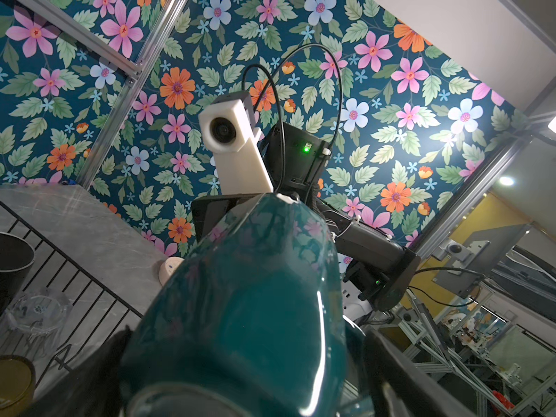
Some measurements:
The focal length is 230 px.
Q1. Estimate how far from the lens the spot at (19,17) is. Measure in meters. Answer in a sentence.
A1. The camera is 0.388 m from the spot at (19,17).

Q2. What is the distance between the camera and the spot at (15,116) (meters)? Answer in a sentence.
A2. I'd estimate 0.464 m.

Q3. Need the closer of the spot at (399,186) and the spot at (202,122) to the camera. Answer in a sentence.
A3. That's the spot at (202,122).

Q4. Let me know the depth of the spot at (152,104). Measure in meters. Answer in a sentence.
A4. It's roughly 0.734 m from the lens.

Q5. From where this photo was taken, how far away is the spot at (341,44) (meters)? Tell me briefly.
A5. Roughly 0.718 m.

